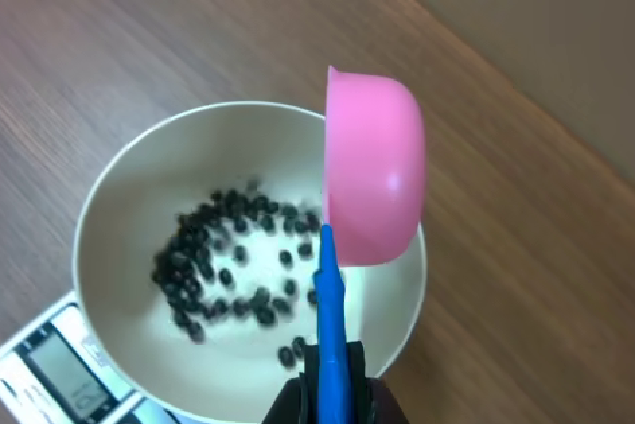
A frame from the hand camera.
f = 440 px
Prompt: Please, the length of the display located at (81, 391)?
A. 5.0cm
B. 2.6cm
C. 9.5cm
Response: A

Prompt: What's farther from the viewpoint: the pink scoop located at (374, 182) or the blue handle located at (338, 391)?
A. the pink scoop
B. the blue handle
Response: A

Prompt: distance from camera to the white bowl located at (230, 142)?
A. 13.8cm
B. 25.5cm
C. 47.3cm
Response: B

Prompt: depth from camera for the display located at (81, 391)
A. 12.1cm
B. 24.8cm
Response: B

